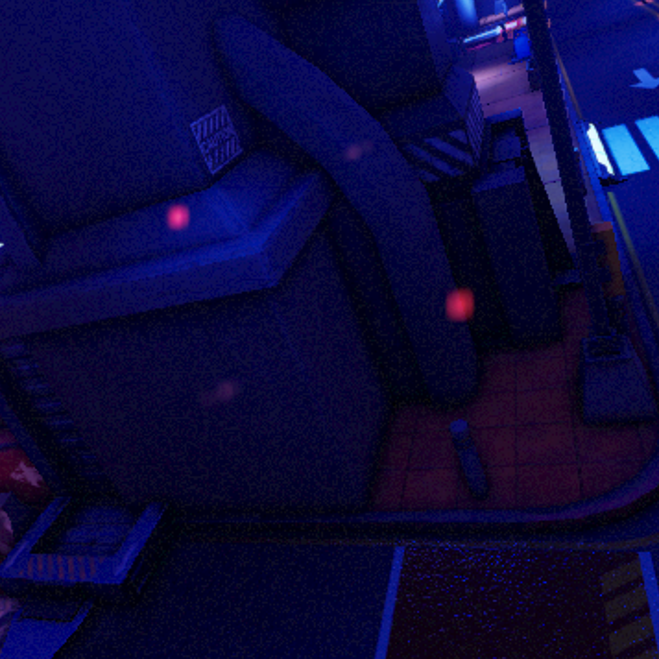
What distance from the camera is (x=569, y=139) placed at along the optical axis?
6.23m

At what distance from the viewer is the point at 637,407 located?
24.9 feet

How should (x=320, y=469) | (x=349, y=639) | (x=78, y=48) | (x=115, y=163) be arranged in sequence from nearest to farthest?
(x=78, y=48) < (x=115, y=163) < (x=349, y=639) < (x=320, y=469)

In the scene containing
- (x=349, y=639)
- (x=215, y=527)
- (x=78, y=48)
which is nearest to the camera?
(x=78, y=48)

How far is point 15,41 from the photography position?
584 cm

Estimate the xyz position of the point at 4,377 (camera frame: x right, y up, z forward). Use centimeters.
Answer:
(-498, -69, 894)

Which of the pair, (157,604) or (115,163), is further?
(157,604)

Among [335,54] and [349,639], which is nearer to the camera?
[349,639]

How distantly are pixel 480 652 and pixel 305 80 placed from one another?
6.45 m

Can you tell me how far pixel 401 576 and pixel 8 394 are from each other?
6.25 meters

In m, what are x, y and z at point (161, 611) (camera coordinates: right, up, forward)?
(-2.17, -3.53, 7.95)

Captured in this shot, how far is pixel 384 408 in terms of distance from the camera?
9.13m

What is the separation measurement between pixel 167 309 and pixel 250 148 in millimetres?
2345

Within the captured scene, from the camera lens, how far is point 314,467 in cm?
770

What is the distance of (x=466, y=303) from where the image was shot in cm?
964

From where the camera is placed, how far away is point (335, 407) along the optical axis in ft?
24.5

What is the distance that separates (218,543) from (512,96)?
67.8ft

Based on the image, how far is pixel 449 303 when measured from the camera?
8.28m

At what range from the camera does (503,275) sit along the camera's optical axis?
29.6 ft

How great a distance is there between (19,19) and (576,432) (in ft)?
26.5

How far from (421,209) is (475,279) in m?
2.14

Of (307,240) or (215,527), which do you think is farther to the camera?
(215,527)

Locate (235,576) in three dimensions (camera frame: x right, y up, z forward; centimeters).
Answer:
(-124, -311, 802)
